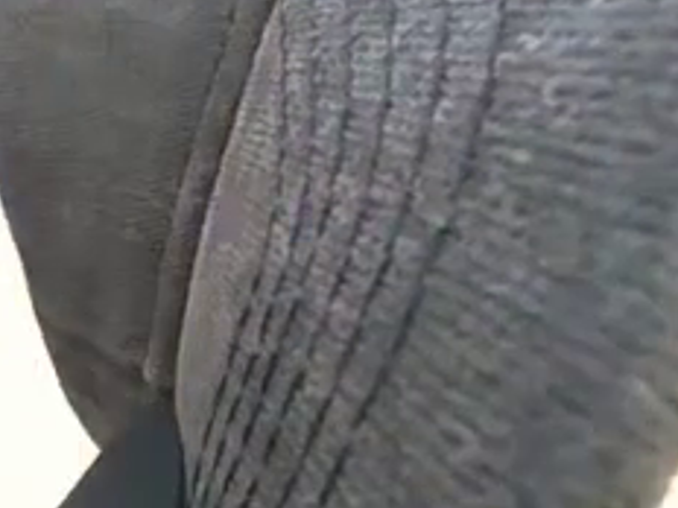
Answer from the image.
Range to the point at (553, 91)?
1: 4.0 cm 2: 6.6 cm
2
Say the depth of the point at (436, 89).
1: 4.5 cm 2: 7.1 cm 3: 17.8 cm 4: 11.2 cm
2
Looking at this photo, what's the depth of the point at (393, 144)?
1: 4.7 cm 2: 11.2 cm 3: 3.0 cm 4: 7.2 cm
4
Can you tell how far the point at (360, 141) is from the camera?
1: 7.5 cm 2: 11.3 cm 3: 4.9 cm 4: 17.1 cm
1
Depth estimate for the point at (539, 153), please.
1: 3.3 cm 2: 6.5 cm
2
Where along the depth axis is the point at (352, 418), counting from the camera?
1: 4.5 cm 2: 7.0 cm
2
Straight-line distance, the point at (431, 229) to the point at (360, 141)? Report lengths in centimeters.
1.0 cm
